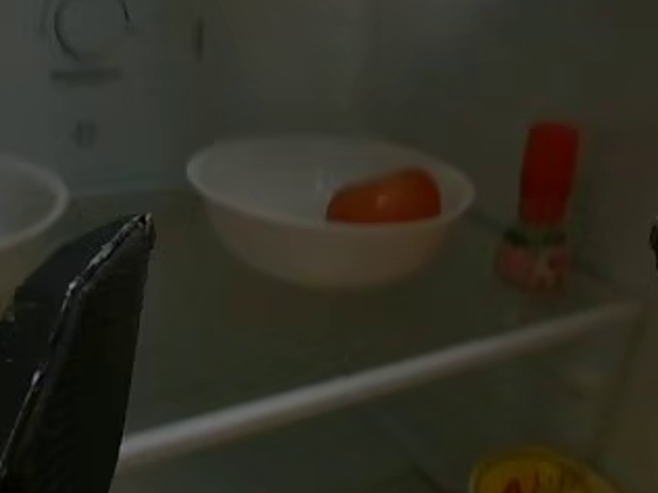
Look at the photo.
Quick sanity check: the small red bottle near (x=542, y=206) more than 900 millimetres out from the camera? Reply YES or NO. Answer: NO
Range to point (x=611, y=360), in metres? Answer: about 0.47 metres
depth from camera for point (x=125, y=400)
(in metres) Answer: about 0.10 metres
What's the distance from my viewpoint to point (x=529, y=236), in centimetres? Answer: about 45 centimetres
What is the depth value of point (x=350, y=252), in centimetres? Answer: about 41 centimetres
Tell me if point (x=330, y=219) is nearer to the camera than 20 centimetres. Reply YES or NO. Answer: NO
